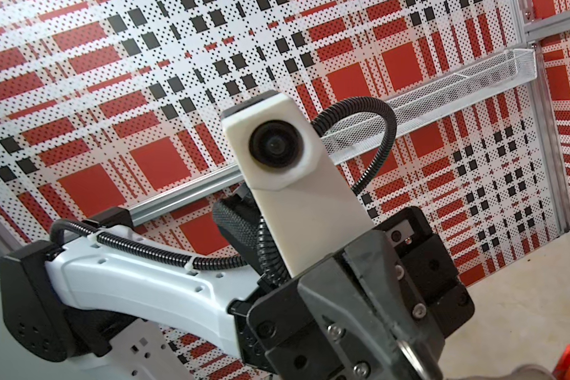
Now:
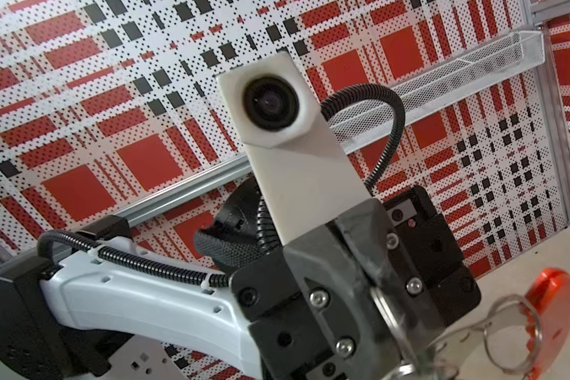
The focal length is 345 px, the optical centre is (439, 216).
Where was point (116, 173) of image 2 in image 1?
[128, 173]
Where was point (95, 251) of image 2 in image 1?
moved
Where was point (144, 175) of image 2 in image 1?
[154, 175]
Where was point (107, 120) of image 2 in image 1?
[123, 123]
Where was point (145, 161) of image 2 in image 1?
[156, 162]
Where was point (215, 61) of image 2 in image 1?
[226, 70]
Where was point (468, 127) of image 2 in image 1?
[464, 137]
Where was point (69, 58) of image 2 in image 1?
[91, 64]
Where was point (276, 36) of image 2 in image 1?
[284, 48]
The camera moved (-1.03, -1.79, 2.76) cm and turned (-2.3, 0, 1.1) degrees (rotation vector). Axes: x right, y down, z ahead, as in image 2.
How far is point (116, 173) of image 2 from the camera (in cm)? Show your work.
Match in image 1: (128, 173)
Lens distortion: small
Without the rotation = (128, 173) rotated by (2.3, 0, -1.1) degrees = (125, 165)
Shift in x = 125 - 116 = 9 px, too small to triangulate
Depth ≈ 57.8 cm
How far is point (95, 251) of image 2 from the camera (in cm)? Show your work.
Match in image 1: it moved, so can't triangulate
Depth ≈ 29.8 cm
